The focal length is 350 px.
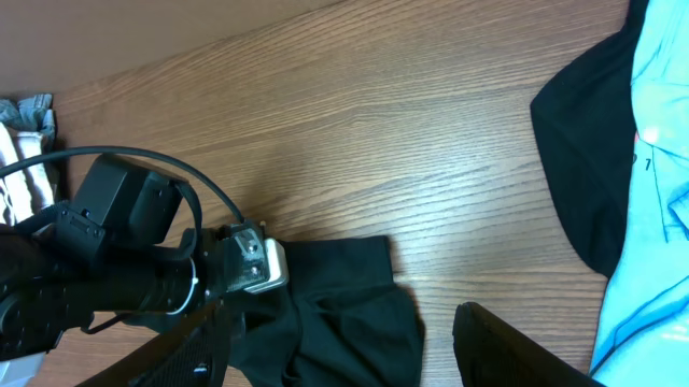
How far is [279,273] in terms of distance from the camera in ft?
1.068

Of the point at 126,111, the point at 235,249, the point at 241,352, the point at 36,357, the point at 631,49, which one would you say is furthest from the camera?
the point at 126,111

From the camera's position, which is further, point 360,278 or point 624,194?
point 360,278

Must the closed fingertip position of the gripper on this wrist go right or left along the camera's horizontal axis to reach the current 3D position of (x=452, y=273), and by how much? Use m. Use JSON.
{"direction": "right", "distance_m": 0.130}

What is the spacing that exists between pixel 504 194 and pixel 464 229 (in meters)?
0.060

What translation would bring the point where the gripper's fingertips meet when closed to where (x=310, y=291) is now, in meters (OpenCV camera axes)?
(-0.039, 0.093, 0.352)

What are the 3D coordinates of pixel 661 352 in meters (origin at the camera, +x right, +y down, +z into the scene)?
(0.303, 0.152, 0.328)

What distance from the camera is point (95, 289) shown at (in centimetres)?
24.1

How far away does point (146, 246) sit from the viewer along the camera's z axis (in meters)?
0.296

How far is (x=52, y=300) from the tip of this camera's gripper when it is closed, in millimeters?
215

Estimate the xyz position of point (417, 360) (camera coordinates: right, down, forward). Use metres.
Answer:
(0.089, 0.198, 0.408)

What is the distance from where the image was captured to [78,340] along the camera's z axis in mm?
593

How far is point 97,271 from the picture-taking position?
0.246 m

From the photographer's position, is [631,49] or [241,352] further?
[241,352]

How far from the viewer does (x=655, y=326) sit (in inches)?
13.00

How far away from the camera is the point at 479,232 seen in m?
0.400

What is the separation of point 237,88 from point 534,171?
41.7cm

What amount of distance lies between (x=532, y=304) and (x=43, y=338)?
42.6cm

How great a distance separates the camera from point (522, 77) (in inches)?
15.59

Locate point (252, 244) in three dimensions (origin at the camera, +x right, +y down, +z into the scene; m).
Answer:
(-0.083, 0.049, 0.328)

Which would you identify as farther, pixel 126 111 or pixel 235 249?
pixel 126 111

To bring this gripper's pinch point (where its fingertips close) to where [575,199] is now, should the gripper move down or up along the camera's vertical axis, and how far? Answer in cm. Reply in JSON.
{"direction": "up", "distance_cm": 2.7}

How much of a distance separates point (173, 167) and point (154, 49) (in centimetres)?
18.5

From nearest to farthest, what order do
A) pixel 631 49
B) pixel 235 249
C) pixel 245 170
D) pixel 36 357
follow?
pixel 36 357
pixel 235 249
pixel 631 49
pixel 245 170

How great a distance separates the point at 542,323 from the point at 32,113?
2.854 feet

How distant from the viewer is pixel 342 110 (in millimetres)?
465

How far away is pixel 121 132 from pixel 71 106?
0.468ft
